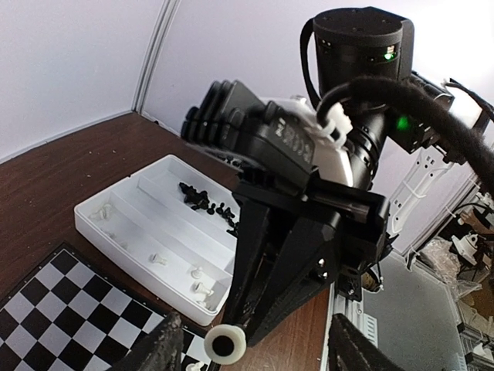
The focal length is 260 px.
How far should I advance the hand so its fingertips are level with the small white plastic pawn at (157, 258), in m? 0.242
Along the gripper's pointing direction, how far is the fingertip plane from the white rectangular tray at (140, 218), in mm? 295
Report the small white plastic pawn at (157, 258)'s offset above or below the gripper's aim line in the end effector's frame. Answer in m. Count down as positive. 0.165
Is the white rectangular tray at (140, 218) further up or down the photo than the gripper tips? up
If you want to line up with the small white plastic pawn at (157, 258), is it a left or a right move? left
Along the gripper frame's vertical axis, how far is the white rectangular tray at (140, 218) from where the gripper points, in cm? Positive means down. 12.3
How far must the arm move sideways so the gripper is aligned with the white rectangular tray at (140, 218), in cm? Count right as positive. -19.9
